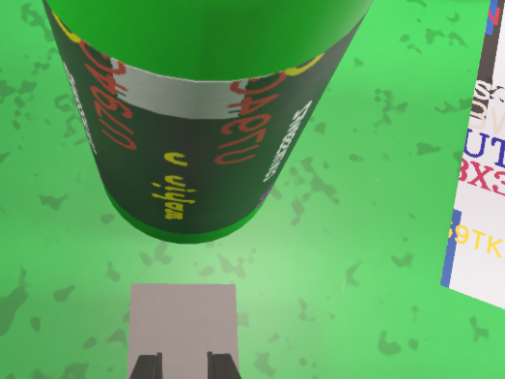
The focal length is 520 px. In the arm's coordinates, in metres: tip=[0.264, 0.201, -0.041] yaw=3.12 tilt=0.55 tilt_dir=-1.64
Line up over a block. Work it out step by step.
Block: at (182, 326)
Going straight down, the gripper lands at: (182, 370)
Error right in the picture ≈ 0.000 m
Error up in the picture ≈ 0.012 m
Picture right, in the arm's axes = (cos(yaw), sin(yaw)) = (cos(3.12), sin(3.12)) = (-1.000, 0.022)
Picture up, in the arm's axes = (-sin(yaw), cos(yaw)) = (-0.022, -1.000)
Move = error right × picture right + error up × picture up = 0.000 × (-1.000, 0.022) + 0.012 × (-0.022, -1.000) = (0.000, -0.012) m
New position = tip + move = (0.264, 0.201) + (0.000, -0.012) = (0.264, 0.189) m
Length of the move = √(0.000² + (-0.012)²) = 0.012 m
Already lined up (within 0.02 m)? 0.012 < 0.02, so yes
